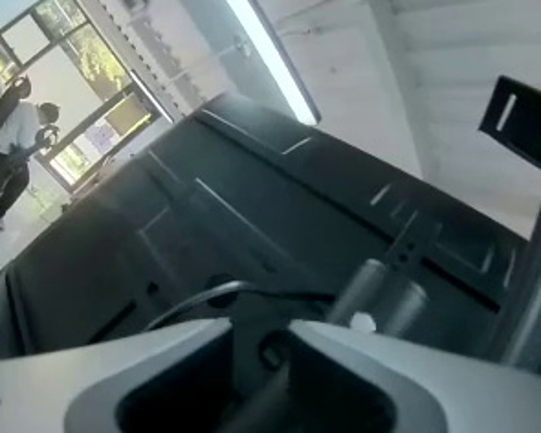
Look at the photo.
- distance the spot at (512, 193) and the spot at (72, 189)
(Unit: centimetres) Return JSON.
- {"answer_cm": 622}
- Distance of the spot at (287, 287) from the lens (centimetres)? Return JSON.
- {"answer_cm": 22}
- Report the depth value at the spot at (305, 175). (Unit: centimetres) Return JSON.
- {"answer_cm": 39}
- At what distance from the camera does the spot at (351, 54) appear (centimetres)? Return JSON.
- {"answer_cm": 160}
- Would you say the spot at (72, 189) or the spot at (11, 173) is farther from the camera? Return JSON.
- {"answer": "spot at (72, 189)"}
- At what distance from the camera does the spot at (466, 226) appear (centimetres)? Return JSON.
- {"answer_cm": 32}
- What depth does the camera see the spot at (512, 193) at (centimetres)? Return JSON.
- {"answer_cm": 155}
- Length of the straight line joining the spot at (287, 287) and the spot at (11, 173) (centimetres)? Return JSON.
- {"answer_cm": 242}
